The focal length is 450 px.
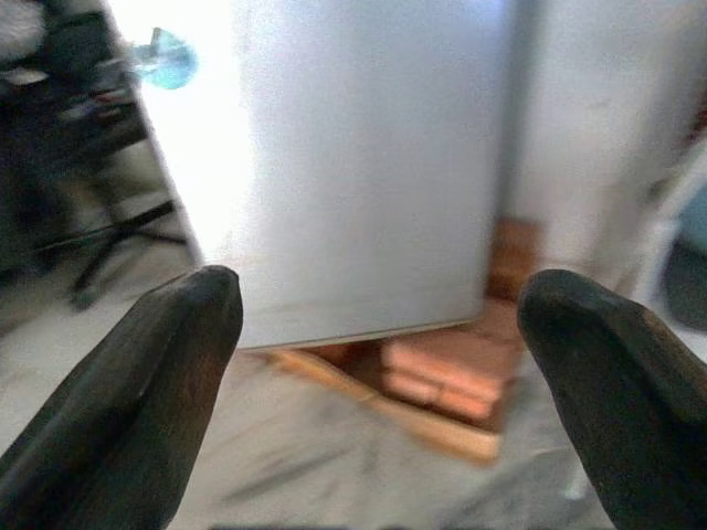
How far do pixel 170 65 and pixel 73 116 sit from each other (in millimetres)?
681

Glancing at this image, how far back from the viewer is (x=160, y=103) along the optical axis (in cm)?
52.0

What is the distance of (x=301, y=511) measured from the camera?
79.2cm

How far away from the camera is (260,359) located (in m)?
1.052

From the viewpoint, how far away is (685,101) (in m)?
0.843

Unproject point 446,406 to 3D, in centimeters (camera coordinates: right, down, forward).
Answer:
(16.8, 26.7, 84.2)

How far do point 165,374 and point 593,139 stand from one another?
1020 millimetres

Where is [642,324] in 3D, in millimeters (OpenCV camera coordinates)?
(45, 9, 70)

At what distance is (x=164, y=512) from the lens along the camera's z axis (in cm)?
7.0

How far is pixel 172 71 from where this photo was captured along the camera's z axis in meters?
0.503

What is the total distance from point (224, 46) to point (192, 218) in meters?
0.224

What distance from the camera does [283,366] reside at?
1.014 meters

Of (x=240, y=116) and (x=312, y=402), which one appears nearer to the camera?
(x=240, y=116)

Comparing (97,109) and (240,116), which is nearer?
(240,116)

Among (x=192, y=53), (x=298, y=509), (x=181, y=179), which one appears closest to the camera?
(x=192, y=53)

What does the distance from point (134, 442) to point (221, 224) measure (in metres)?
0.590

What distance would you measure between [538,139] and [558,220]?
0.198m

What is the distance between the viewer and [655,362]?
2.53 inches

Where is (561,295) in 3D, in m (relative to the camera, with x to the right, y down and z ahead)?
(0.039, 0.006, 0.086)

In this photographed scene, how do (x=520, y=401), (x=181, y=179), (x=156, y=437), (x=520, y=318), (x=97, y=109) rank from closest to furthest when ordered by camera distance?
(x=156, y=437) < (x=520, y=318) < (x=181, y=179) < (x=520, y=401) < (x=97, y=109)

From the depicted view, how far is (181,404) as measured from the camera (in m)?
0.073

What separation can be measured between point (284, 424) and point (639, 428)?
91.6 cm

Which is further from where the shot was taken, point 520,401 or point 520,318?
point 520,401
